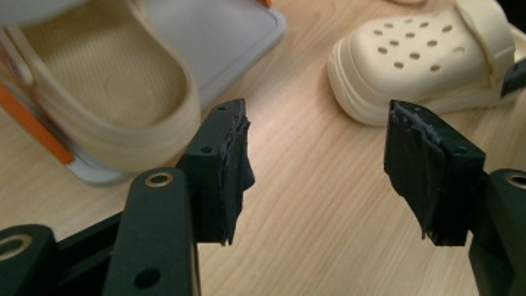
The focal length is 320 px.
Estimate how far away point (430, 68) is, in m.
0.279
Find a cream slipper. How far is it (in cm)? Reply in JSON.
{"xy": [113, 87], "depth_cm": 22.2}
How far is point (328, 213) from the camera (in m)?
0.261
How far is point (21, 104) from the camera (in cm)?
19.1
